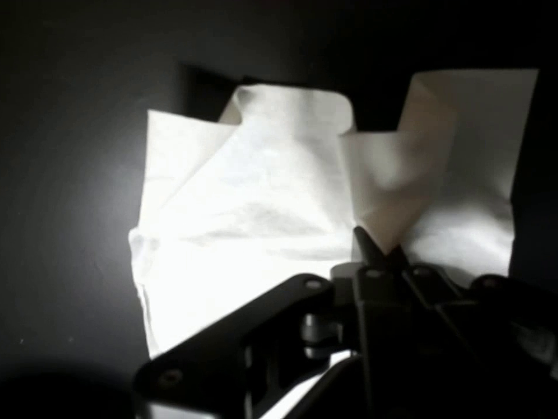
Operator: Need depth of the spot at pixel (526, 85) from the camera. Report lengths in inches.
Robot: 5.7 inches from the camera.
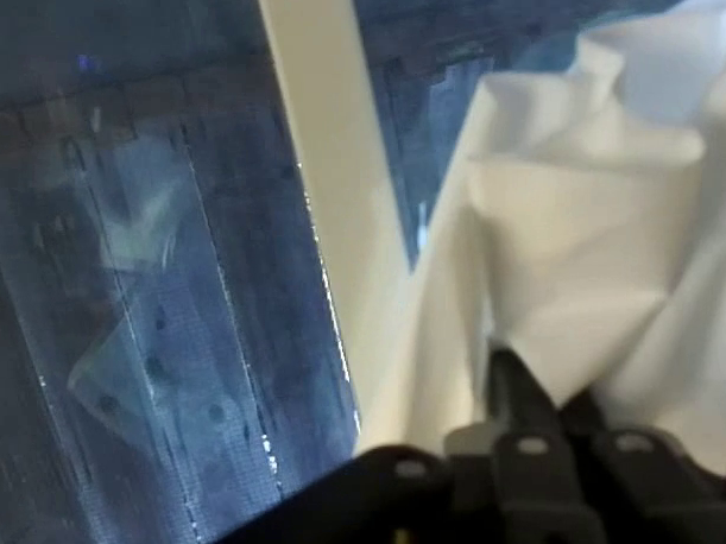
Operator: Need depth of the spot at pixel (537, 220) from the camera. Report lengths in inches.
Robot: 5.8 inches from the camera.
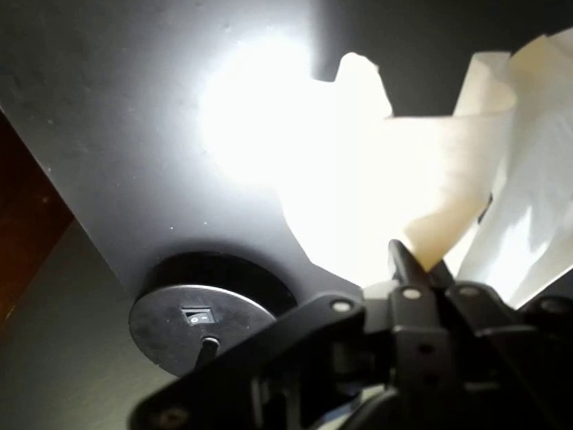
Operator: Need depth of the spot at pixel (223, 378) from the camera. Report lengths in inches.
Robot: 3.8 inches from the camera.
